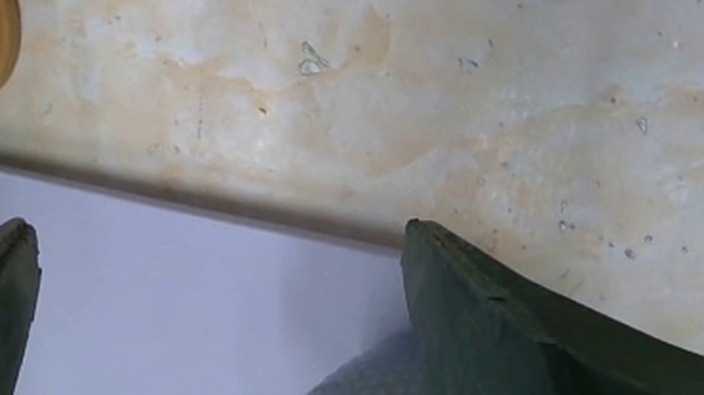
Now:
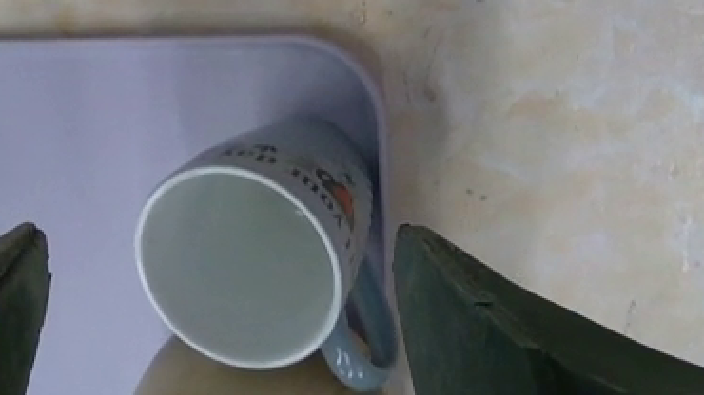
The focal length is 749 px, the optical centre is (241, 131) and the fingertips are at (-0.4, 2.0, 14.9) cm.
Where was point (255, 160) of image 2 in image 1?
out of view
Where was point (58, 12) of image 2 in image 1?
[162, 168]
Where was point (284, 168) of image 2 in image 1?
out of view
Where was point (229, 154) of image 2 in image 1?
out of view
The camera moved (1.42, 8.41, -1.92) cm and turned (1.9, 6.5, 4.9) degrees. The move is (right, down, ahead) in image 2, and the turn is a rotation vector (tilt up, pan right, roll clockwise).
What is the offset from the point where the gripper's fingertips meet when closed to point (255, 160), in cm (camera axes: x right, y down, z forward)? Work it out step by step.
Match in image 1: out of view, so can't triangulate
Depth by eye: about 22.0 cm
Right of the camera = (x - centre x) * depth / focal length = (255 - 241) * 22.0 / 749 = 0.4 cm
Down from the camera = (y - centre y) * depth / focal length = (160 - 131) * 22.0 / 749 = 0.9 cm
Offset = (right, down, depth) - fingertips = (0.4, 0.9, 22.0) - (-0.4, 2.0, 14.9) = (0.8, -1.1, 7.1) cm
Would closing now pinch that exact spot? no
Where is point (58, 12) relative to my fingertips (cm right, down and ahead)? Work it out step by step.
Match in image 1: (162, 168)
Lens distortion: small
Corrected for the turn = (162, 168) rotated by (-1.9, -6.5, -4.9) degrees = (79, 204)
Parallax in y = 204 - 12 = 192 px
Pixels from centre = 204 - 131 = 73 px
Depth = (focal length * move down - pixels from centre * move ahead) / parallax = (749 * 8.41 - 73 * (-1.92)) / 192 = (6299.09 - (-140.16)) / 192 = 6439.25 / 192 = 33.5 cm
Right of the camera = (x - centre x) * depth / focal length = (58 - 241) * 33.5 / 749 = -8.2 cm
Down from the camera = (y - centre y) * depth / focal length = (12 - 131) * 33.5 / 749 = -5.3 cm
Offset = (right, down, depth) - fingertips = (-8.2, -5.3, 33.5) - (-0.4, 2.0, 14.9) = (-7.8, -7.3, 18.6) cm
Would closing now pinch that exact spot? no
